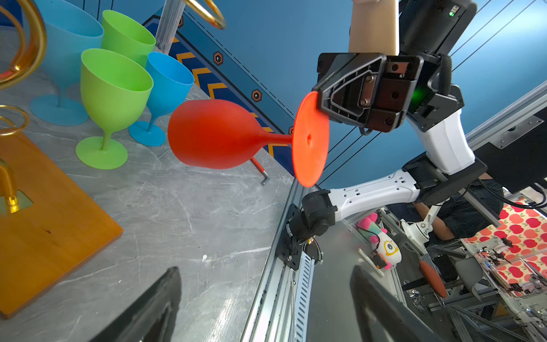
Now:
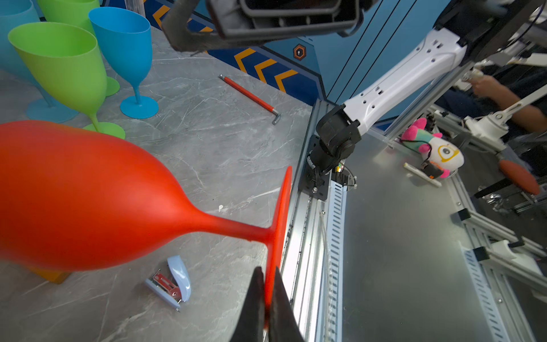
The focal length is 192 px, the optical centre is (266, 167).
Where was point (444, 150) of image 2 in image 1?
[388, 245]
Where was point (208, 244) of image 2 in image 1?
[186, 297]
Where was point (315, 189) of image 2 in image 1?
[290, 257]
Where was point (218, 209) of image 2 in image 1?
[202, 259]
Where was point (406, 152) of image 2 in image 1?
[360, 239]
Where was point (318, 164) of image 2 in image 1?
[296, 234]
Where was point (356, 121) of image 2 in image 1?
[335, 207]
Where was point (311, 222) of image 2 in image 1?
[282, 291]
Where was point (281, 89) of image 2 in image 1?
[271, 154]
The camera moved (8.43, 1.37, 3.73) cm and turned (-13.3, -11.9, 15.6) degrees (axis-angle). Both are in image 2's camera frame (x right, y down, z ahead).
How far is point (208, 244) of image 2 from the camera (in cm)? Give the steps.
Same point in image 1: (186, 297)
Lens distortion: small, but non-square pixels can throw off triangulation
Depth ~ 32.1 cm
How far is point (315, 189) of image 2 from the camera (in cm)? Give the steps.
Same point in image 1: (290, 257)
Lens distortion: small, but non-square pixels can throw off triangulation
Depth ~ 44.6 cm
